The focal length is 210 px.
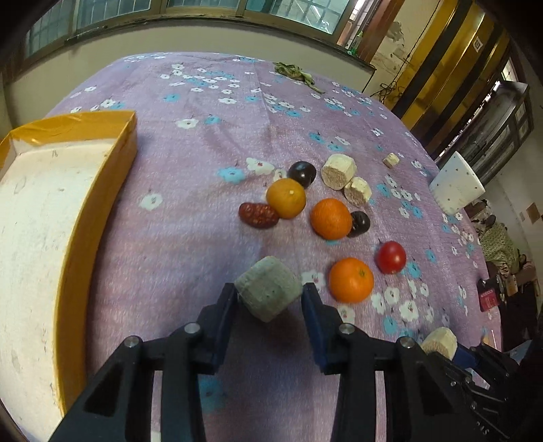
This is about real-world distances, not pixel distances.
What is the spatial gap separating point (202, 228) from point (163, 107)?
199 millimetres

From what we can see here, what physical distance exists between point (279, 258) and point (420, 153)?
1.731 feet

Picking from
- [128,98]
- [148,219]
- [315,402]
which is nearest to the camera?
[315,402]

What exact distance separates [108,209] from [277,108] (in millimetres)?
273

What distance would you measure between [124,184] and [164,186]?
3.9 centimetres

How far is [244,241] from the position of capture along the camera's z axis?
0.15 metres

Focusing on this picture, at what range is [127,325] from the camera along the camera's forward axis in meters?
0.10

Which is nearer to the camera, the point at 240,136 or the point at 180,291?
the point at 180,291

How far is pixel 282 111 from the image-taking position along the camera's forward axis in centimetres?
28.0

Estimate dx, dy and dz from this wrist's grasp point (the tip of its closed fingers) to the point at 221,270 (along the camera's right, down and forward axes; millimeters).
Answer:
(-31, -11, 6)

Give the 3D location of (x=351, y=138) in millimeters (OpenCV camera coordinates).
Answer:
(136, -156, 298)

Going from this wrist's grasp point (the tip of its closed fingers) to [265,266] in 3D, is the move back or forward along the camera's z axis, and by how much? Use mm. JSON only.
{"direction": "back", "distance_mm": 19}

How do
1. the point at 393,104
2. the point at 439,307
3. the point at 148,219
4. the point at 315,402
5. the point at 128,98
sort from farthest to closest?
the point at 393,104, the point at 128,98, the point at 439,307, the point at 148,219, the point at 315,402

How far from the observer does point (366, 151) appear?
292 millimetres

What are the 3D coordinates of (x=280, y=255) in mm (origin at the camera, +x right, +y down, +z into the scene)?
(9, 16, 154)

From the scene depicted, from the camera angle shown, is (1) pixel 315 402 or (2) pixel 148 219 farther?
(2) pixel 148 219

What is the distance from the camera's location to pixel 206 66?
0.33 meters

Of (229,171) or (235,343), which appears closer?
(235,343)

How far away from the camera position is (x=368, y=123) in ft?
1.26

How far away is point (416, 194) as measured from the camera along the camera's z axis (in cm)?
28.3

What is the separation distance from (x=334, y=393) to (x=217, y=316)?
0.342 ft

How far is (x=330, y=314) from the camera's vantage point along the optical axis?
0.09 metres

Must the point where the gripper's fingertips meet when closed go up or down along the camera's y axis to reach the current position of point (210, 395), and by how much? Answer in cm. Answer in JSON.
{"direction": "down", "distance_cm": 6.0}

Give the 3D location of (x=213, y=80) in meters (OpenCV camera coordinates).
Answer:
(-0.098, -0.277, 0.293)

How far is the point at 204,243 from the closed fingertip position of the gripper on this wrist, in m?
0.05

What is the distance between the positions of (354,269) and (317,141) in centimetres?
19.1

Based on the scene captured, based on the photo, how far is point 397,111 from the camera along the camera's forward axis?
1074 mm
